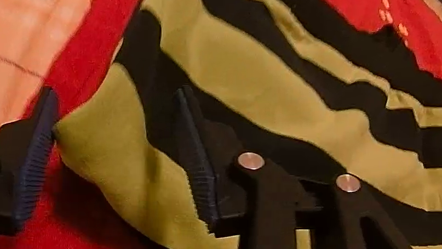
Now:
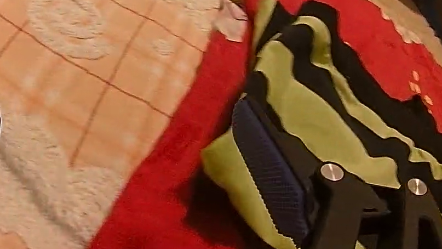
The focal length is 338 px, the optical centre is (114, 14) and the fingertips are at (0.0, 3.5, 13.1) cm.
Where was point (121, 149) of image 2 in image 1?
out of view
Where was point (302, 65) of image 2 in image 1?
out of view
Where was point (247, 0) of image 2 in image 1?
out of view
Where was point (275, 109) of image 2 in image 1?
[176, 58]
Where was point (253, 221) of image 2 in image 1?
[141, 224]
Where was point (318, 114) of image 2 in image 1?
[249, 61]
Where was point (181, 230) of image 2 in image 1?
[49, 231]
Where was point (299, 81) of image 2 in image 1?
[216, 17]
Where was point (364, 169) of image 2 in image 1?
[322, 130]
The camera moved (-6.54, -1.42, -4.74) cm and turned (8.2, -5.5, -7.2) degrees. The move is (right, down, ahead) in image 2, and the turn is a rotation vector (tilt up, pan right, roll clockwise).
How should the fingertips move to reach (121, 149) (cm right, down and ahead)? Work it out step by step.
In image 1: out of view, so can't triangulate
Depth ≈ 19.8 cm
Right of the camera ≈ 0.5 cm
Down from the camera ≈ 8.3 cm
From the fingertips = (right, down, depth) - fingertips = (0.5, 8.3, 19.8) - (0.0, 3.5, 13.1) = (0.5, 4.8, 6.7) cm
Is that point where the fingertips would close? no
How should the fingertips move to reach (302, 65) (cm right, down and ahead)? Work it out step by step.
In image 1: out of view, so can't triangulate
Depth ≈ 23.2 cm
Right of the camera ≈ 14.6 cm
Down from the camera ≈ 3.9 cm
From the fingertips = (right, down, depth) - fingertips = (14.6, 3.9, 23.2) - (0.0, 3.5, 13.1) = (14.6, 0.4, 10.1) cm
Is that point where the fingertips would close? no
